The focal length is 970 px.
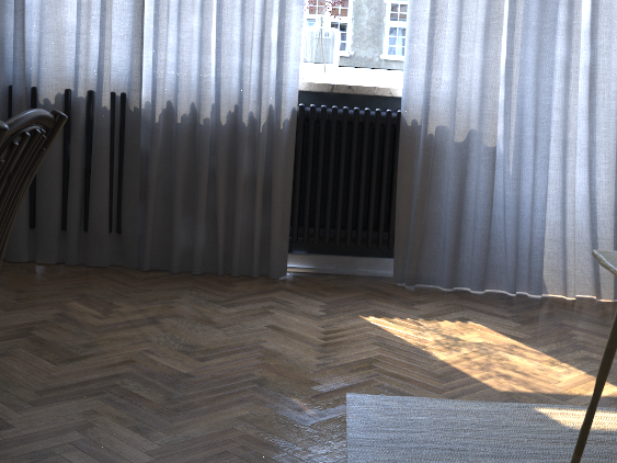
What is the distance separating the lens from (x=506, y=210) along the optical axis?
13.3 feet

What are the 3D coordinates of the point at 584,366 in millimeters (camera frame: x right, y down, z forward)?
(898, 441, 3119)

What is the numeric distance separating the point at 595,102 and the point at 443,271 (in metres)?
0.95

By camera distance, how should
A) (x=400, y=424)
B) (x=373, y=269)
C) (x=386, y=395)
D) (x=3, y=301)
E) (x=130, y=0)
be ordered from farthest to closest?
(x=373, y=269)
(x=130, y=0)
(x=3, y=301)
(x=386, y=395)
(x=400, y=424)

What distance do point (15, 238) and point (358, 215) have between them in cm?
145

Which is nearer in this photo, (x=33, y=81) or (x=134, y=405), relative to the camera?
(x=134, y=405)

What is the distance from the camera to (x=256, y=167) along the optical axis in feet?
13.3

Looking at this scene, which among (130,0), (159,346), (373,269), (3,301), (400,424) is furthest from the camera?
(373,269)

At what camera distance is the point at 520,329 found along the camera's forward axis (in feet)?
11.6

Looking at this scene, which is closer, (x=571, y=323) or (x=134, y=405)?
(x=134, y=405)

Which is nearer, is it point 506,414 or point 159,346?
point 506,414

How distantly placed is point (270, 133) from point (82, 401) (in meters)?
1.77

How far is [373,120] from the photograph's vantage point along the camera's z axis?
412 cm

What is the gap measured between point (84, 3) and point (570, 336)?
2341 millimetres

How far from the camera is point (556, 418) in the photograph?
263 centimetres

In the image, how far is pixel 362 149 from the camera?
4104mm

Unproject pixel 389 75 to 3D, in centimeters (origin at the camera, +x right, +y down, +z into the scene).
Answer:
(37, -71, 438)

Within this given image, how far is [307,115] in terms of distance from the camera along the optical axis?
13.5 feet

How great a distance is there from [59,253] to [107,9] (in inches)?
41.4

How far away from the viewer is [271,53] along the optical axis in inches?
159

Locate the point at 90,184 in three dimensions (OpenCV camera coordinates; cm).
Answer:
(-91, -20, 413)

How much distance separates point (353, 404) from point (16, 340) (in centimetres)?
113

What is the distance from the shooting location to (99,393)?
2678mm
